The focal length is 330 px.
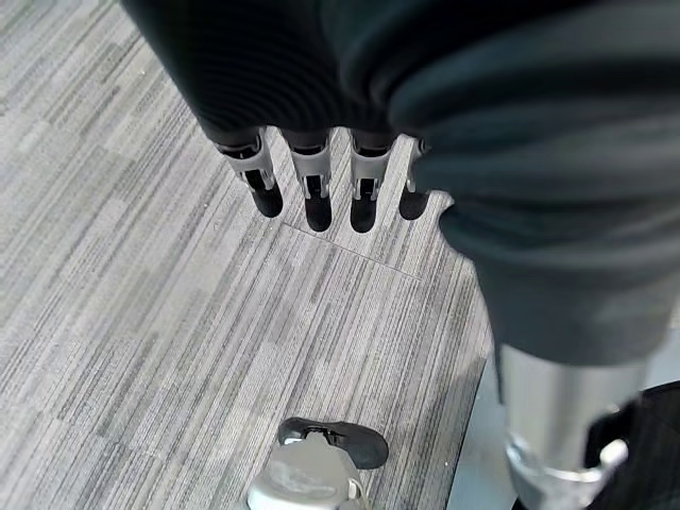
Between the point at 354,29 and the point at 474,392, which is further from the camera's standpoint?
the point at 474,392

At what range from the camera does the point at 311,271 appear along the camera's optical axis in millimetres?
593

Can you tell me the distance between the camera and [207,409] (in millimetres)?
527

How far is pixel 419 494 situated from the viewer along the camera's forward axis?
53.2cm

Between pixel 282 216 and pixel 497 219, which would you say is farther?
pixel 282 216

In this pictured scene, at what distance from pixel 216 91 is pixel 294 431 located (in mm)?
528

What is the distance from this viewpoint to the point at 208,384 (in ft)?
1.75

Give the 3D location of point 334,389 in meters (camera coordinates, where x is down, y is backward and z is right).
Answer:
(0.191, -0.553, -0.022)

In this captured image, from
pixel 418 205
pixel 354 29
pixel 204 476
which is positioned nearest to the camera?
pixel 354 29

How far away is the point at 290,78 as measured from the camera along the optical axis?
0.237 feet

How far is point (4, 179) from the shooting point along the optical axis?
568mm

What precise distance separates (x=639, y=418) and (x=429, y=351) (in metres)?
0.31

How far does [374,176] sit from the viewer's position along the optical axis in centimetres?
15.7

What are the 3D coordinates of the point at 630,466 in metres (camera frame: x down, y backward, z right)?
(0.162, -0.278, 0.240)

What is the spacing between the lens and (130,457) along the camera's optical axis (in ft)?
1.64

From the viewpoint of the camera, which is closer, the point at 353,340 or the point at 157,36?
the point at 157,36

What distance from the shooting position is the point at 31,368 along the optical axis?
508mm

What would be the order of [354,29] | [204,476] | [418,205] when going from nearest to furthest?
[354,29] → [418,205] → [204,476]

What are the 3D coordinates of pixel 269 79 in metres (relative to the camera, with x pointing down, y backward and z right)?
(-0.043, -0.072, -0.017)

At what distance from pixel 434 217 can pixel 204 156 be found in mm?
446

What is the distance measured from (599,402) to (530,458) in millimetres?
28

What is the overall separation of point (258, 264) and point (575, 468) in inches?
21.55

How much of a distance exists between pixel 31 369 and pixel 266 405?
0.36 metres
